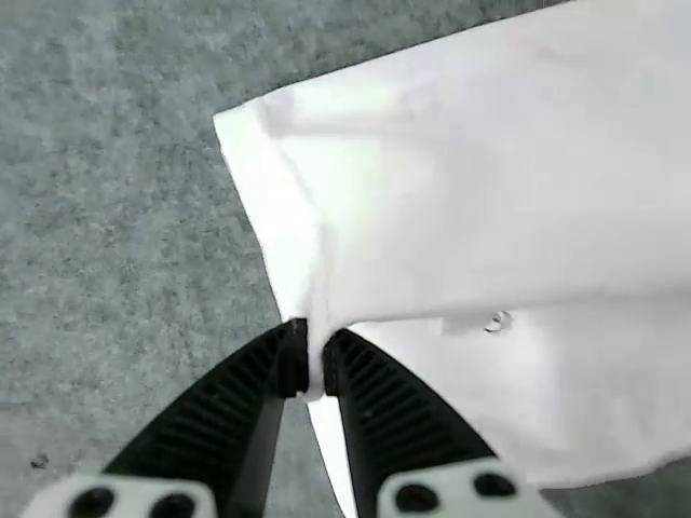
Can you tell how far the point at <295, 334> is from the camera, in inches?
5 inches or so.
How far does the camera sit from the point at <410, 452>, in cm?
The camera is 8 centimeters from the point at <410, 452>.
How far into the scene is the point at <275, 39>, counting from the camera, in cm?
The depth is 18 centimeters.
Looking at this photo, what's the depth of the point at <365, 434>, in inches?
The point at <365, 434> sits about 4 inches away.
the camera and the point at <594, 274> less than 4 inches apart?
no
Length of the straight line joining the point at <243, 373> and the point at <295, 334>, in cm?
That's roughly 2 centimeters.
